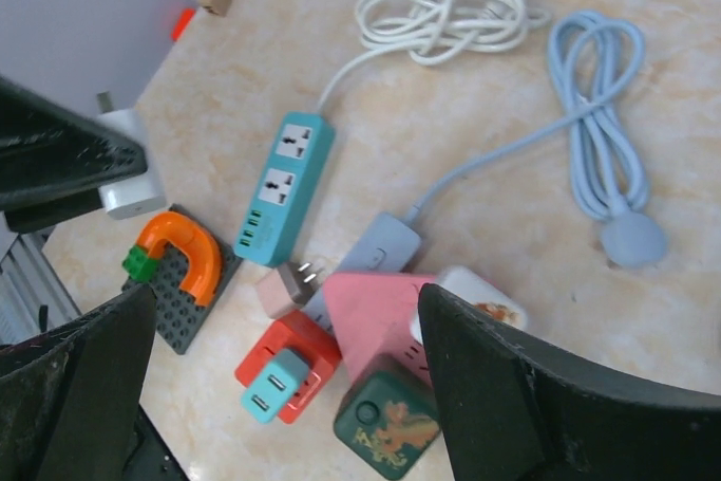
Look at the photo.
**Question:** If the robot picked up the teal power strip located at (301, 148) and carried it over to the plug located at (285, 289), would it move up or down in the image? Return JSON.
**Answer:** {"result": "down"}

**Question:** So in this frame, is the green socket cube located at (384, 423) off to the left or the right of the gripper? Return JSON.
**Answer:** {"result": "right"}

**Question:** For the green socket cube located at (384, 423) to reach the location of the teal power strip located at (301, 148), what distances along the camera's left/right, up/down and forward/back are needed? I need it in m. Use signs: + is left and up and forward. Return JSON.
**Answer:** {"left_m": 0.054, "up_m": 0.207, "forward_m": 0.161}

